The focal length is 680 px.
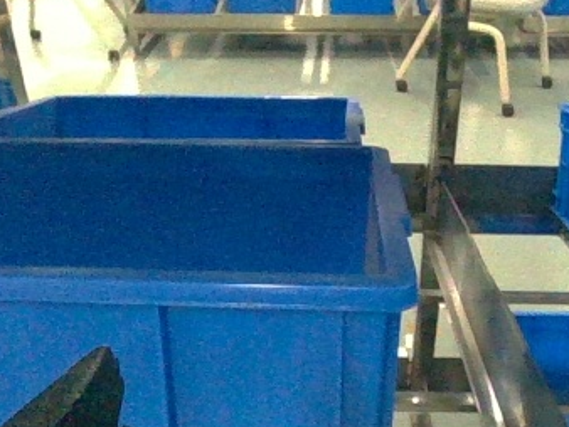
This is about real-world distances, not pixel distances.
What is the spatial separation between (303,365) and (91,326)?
117mm

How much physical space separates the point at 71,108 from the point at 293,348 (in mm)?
787

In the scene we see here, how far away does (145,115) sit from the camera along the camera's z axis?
3.394 ft

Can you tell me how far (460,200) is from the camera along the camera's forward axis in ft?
3.47

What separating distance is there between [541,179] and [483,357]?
482 mm

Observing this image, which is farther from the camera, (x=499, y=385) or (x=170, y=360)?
(x=499, y=385)

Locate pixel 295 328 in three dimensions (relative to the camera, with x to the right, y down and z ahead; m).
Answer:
(0.006, 0.062, 0.368)

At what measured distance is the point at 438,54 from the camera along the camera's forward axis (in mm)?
946

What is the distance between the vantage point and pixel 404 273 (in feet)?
1.21

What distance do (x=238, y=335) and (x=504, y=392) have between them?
0.999 feet

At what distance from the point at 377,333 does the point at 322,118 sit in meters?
0.65

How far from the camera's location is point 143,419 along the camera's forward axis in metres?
0.40

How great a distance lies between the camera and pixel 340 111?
985mm

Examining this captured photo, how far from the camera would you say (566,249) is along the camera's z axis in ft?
3.25

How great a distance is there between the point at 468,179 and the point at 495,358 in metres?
0.49

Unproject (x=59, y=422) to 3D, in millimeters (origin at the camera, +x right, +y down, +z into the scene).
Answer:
(-27, 26, 86)

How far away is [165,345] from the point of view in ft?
1.24

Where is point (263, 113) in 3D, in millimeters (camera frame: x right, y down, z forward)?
(-29, -146, 1004)

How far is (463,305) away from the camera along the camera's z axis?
0.75 m
